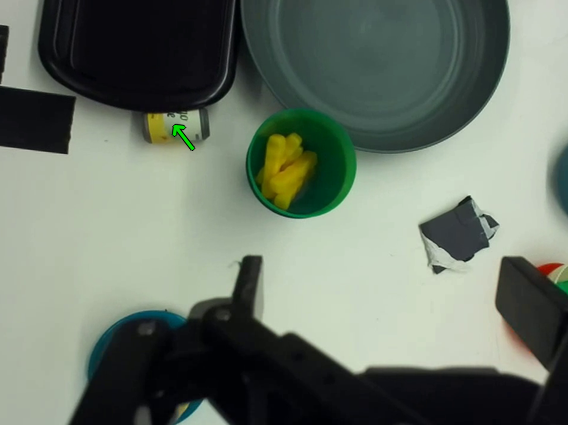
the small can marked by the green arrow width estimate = 2.5 cm
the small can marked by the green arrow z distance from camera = 35.7 cm
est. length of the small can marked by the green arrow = 5.2 cm
